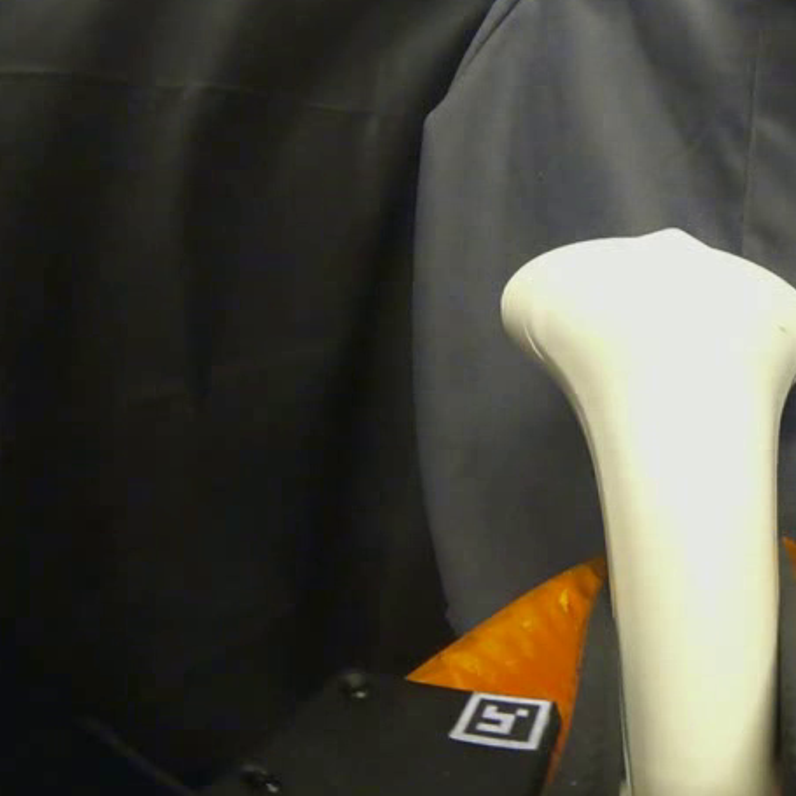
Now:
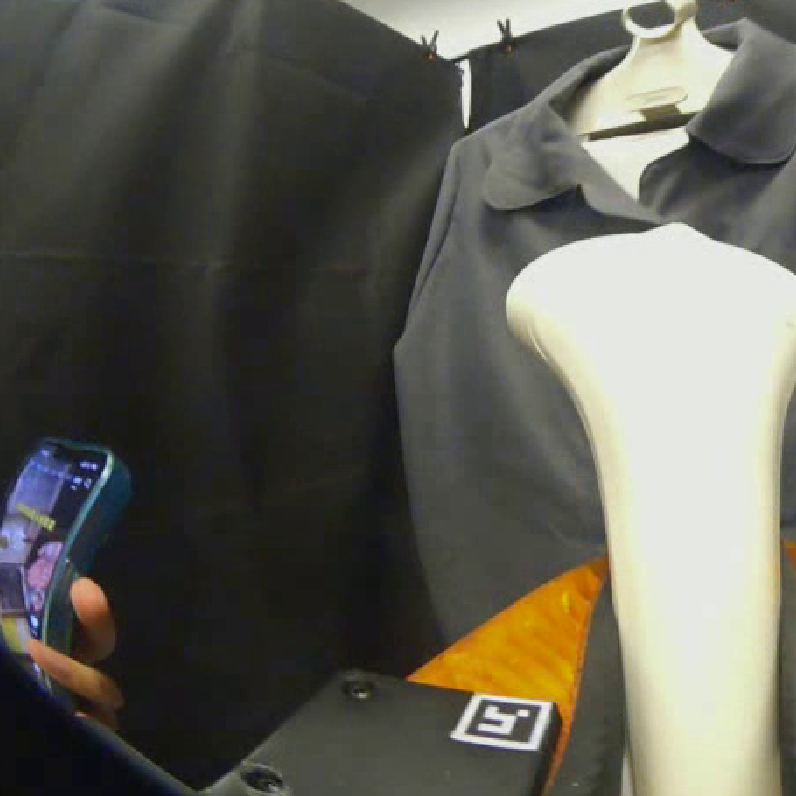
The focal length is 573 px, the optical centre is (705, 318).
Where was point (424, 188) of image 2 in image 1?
[450, 32]
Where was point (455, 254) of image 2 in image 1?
[538, 11]
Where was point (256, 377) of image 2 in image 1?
[222, 222]
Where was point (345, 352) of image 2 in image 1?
[332, 204]
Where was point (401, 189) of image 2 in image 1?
[420, 35]
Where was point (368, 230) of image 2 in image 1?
[379, 71]
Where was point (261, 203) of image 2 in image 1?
[264, 25]
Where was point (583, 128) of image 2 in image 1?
out of view
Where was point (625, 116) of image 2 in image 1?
out of view
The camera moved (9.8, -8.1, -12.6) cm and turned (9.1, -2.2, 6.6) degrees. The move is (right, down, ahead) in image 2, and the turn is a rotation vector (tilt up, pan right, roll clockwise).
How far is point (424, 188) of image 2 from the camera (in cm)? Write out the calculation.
Match in image 1: (450, 32)
Lens distortion: too large to triangulate
Depth ≈ 113.0 cm
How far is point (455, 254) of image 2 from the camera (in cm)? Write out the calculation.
Match in image 1: (538, 11)
Lens distortion: too large to triangulate
Depth ≈ 40.9 cm
